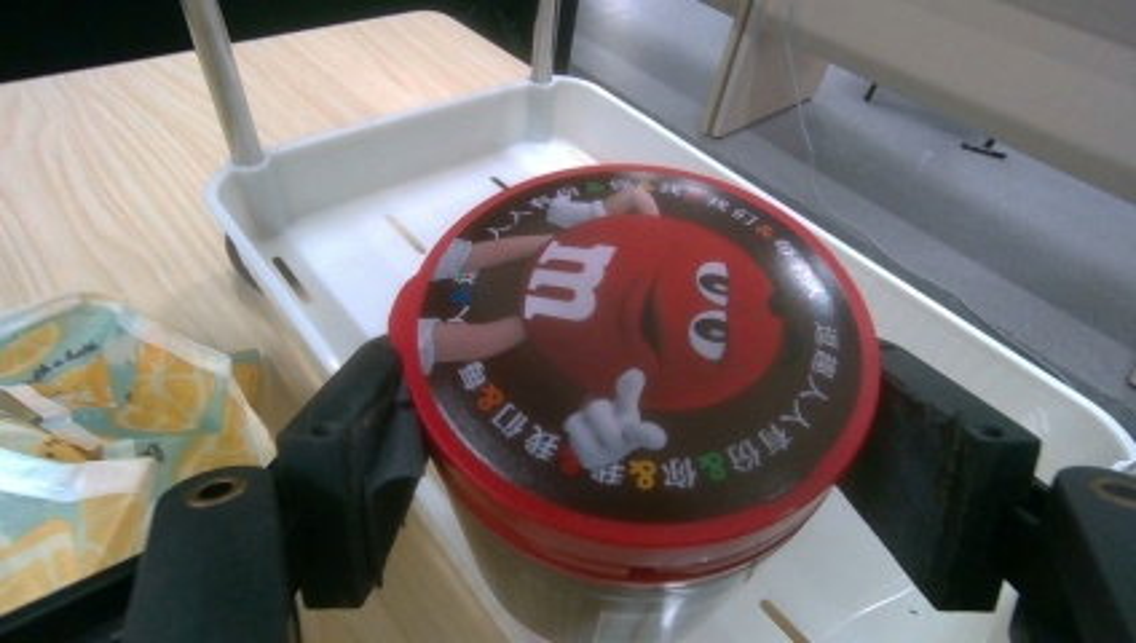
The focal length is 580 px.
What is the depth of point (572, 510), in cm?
6.7
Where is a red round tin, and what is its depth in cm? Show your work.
Location: (633, 333)
Opposite edges: (434, 448), (858, 296)
Size in the image = sqrt((858 - 434)^2 + (448 - 296)^2) = 450 px
True size ≈ 6.5 cm
Distance from the camera = focal length * true size / size in the image = 580 * 6.5 / 450 = 8.4 cm
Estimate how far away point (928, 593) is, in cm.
7.5
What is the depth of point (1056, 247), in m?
1.720
